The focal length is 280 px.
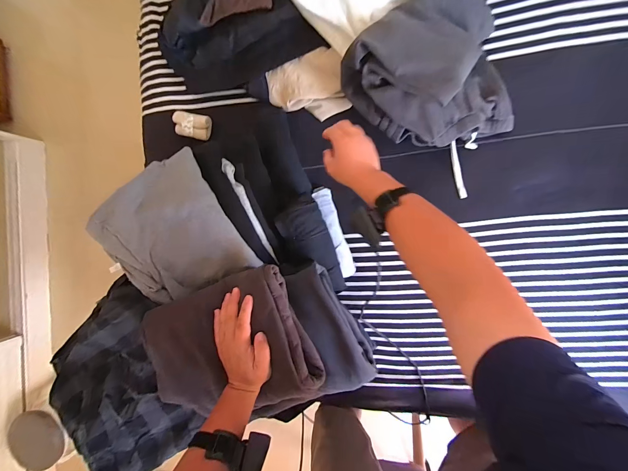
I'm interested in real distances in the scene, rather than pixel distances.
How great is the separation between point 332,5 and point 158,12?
51.3 centimetres

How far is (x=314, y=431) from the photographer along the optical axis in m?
0.710

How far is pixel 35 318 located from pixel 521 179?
1.960 m

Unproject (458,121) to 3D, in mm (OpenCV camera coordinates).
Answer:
(275, -217, 524)

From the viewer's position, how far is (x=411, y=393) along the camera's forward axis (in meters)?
0.744

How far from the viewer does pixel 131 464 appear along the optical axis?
51.3 cm

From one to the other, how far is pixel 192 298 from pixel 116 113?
4.871 feet

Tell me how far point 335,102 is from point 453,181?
0.330m

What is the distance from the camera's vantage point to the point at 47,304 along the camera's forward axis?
132.1 centimetres

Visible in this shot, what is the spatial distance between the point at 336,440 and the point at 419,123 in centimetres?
73.1

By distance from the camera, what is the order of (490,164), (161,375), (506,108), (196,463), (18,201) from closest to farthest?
1. (196,463)
2. (161,375)
3. (506,108)
4. (490,164)
5. (18,201)

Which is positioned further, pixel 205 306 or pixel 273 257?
pixel 273 257

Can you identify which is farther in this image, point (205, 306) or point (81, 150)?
point (81, 150)

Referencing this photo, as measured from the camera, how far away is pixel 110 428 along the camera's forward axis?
0.499m

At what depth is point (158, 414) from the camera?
52.1 centimetres

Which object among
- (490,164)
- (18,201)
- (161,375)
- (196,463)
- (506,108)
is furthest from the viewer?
(18,201)

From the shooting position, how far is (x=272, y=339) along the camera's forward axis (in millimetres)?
456

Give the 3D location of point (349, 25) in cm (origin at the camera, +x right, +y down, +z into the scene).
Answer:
(7.3, -43.2, 56.8)

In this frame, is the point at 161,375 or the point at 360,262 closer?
the point at 161,375

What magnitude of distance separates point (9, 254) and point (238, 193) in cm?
137.4

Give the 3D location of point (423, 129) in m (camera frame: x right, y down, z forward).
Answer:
(0.217, -0.211, 0.548)

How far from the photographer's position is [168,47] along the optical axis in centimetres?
68.2

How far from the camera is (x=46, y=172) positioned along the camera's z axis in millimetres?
1304
